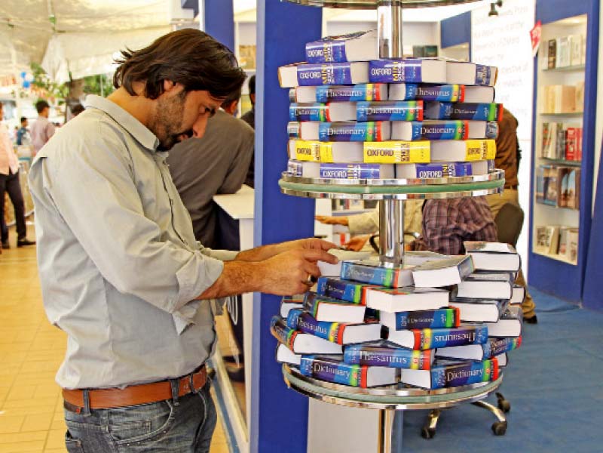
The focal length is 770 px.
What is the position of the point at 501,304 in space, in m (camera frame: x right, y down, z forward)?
(0.50, 0.20, 1.93)

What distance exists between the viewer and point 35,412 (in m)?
4.68

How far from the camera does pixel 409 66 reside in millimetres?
1741

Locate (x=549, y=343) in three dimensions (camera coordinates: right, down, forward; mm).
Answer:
(1819, 861, 5621)

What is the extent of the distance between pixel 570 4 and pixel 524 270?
258 cm

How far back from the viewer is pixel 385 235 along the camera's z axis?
203 cm

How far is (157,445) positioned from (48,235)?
59cm

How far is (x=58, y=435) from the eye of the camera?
171 inches

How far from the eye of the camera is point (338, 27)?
10.2 metres

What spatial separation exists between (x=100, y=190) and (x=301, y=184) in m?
0.48

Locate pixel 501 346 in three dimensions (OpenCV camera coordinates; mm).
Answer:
(505, 301, 1931)

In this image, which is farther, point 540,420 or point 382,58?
point 540,420

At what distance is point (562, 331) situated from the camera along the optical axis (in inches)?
235

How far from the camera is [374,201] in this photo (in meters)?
6.59

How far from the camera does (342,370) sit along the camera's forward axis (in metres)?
1.81

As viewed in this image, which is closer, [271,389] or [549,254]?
[271,389]

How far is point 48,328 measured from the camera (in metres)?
6.65

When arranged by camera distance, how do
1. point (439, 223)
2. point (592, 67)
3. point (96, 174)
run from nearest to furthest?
point (96, 174)
point (439, 223)
point (592, 67)

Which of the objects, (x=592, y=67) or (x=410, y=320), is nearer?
(x=410, y=320)

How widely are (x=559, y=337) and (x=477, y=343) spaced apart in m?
4.27

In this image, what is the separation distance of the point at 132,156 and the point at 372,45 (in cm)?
64

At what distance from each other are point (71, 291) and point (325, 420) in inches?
61.7

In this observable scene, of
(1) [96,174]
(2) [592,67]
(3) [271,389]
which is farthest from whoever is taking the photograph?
(2) [592,67]
